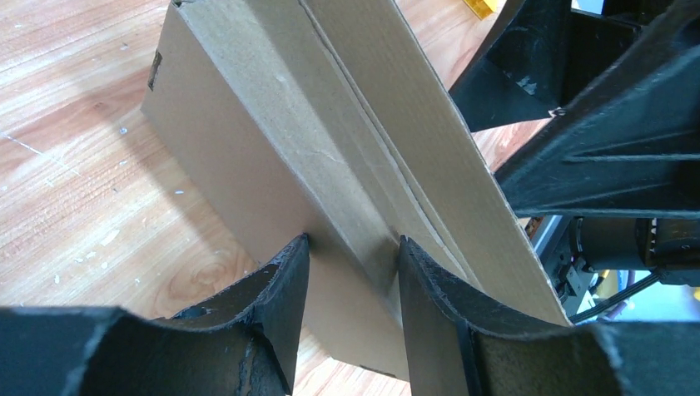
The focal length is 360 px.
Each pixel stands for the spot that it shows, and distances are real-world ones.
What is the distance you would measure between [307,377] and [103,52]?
20.9 cm

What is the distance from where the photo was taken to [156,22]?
0.655ft

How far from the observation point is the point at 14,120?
163mm

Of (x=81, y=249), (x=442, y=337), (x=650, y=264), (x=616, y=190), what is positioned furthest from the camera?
(x=650, y=264)

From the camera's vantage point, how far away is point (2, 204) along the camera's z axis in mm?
157

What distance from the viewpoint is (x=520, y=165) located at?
0.12 metres

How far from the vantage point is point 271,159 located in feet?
0.42

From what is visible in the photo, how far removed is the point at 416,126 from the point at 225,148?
0.08 m

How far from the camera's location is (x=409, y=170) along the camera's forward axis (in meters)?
0.14

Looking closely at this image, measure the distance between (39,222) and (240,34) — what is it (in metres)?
0.13

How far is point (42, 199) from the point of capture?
0.16 metres

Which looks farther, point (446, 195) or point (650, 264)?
point (650, 264)

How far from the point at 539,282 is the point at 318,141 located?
0.344 ft

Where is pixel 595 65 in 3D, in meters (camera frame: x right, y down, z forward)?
(0.115, -0.062, 0.166)

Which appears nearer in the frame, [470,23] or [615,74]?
[615,74]

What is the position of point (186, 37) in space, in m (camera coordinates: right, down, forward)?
(-0.054, -0.053, 0.120)

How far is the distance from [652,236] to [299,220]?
1.068 feet

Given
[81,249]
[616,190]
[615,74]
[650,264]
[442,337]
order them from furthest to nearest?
[650,264], [81,249], [616,190], [615,74], [442,337]

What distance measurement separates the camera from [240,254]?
0.20 metres

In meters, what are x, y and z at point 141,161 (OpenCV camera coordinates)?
(-0.107, -0.019, 0.186)

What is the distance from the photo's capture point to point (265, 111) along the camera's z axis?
4.87 inches

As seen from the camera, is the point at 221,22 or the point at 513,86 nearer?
the point at 221,22

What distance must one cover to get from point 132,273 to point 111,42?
4.67 inches
